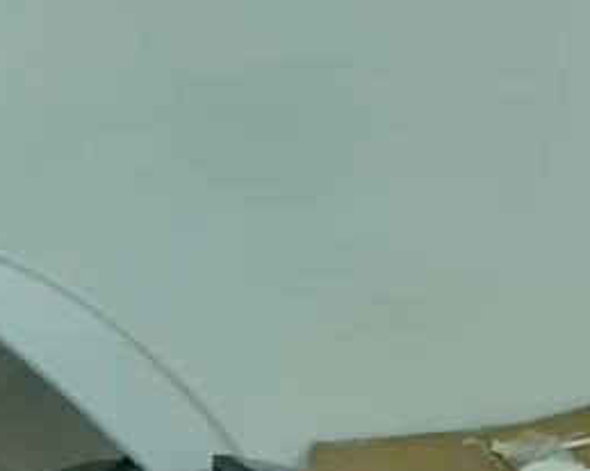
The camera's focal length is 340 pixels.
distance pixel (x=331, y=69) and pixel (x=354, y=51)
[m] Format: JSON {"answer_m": 0.058}
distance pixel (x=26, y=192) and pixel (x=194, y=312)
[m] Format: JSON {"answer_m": 0.423}
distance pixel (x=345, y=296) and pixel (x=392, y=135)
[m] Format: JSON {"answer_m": 0.278}
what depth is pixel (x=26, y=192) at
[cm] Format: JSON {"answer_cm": 53.9}
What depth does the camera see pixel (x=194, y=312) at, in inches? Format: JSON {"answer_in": 21.4}
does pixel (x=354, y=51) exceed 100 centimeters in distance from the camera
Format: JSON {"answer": false}
